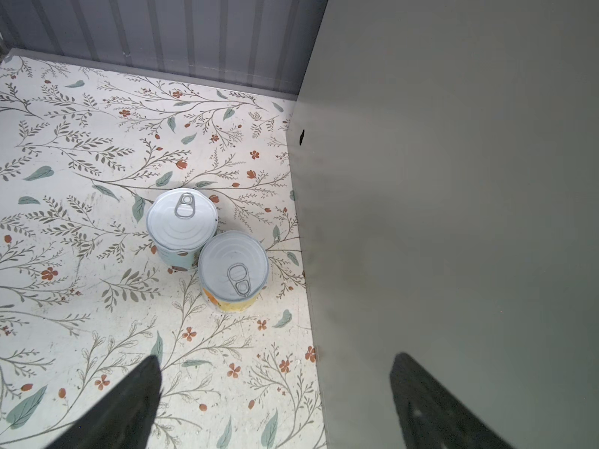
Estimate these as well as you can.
### How far is the floor mat @ (33, 233) from me, looking through this camera, in metres? Tell me briefly.
Approximately 0.265 m.

### Tell me if the point at (498, 297) is farther away than the point at (454, 294). Write 1 for yes and 0 for no.
0

### How far into the scene is the point at (240, 140), counting from the camera, in metres? Tell me briefly.
Approximately 0.422 m.

